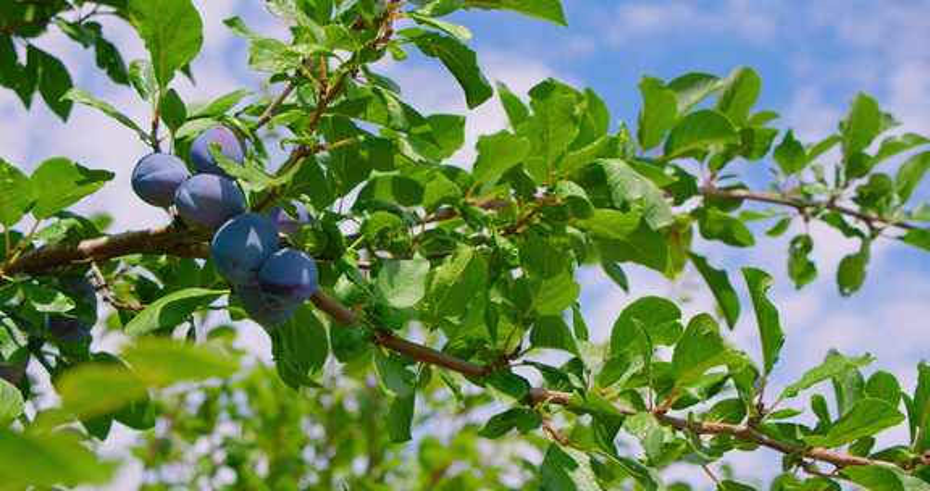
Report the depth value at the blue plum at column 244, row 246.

~84.7 cm.

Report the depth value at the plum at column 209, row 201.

~87.4 cm.

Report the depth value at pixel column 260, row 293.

~85.6 cm.

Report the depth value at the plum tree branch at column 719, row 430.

~95.1 cm.

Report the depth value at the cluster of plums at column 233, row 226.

~85.3 cm.

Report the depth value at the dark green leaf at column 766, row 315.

~97.3 cm.

